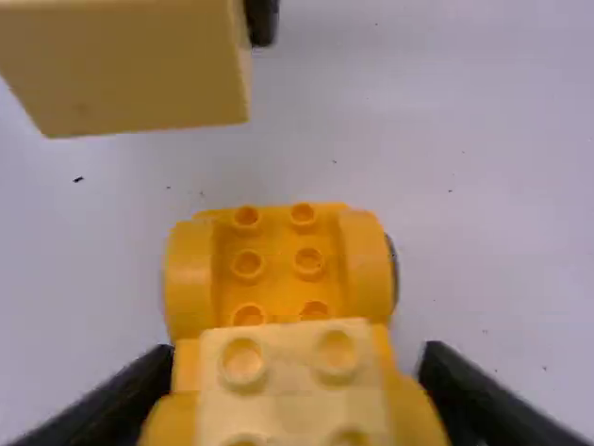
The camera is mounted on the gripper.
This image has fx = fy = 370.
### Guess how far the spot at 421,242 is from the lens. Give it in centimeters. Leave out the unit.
13.3

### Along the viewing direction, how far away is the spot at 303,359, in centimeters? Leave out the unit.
6.6

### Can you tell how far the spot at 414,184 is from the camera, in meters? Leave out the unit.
0.152

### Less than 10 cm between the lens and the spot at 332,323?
Yes.

